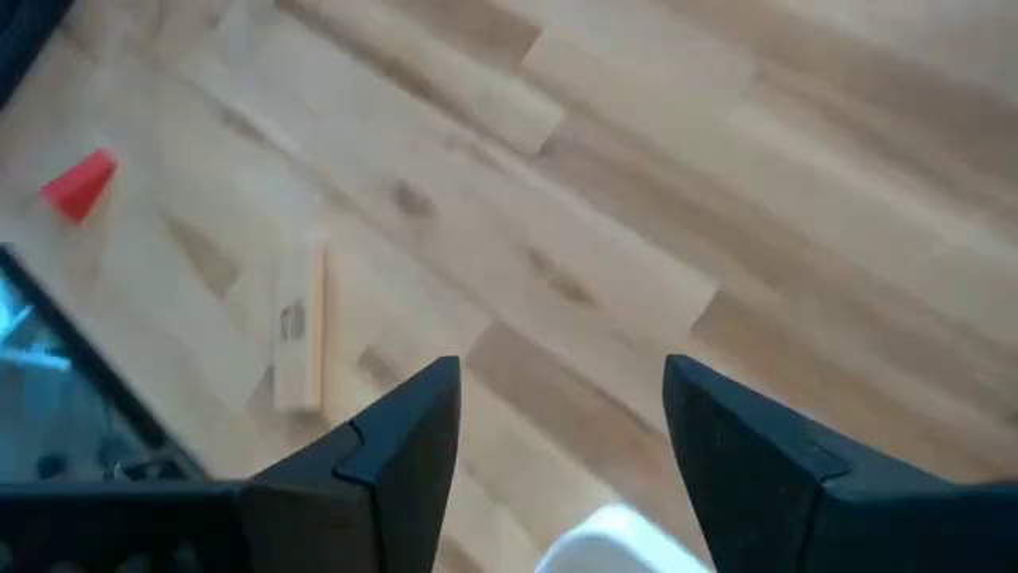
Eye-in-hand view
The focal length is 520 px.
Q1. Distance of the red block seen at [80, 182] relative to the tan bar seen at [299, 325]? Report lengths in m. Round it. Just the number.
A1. 0.27

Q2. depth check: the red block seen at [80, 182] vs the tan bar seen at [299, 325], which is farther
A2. red block

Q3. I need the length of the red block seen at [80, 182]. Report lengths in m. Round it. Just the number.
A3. 0.06

